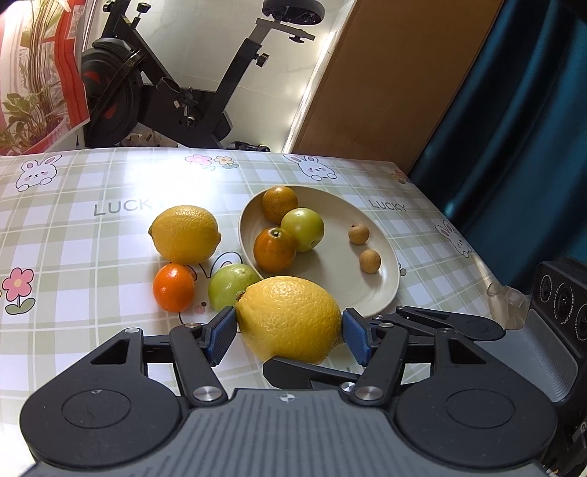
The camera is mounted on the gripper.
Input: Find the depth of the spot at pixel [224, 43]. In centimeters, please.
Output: 86.5cm.
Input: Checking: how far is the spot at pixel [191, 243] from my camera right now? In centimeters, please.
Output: 21.2cm.
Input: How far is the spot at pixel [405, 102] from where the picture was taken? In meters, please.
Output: 0.518m.
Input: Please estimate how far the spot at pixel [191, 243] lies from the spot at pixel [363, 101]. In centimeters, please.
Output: 51.2cm.
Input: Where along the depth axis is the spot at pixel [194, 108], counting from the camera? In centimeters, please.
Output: 83.8cm.
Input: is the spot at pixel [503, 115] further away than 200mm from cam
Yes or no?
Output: Yes.
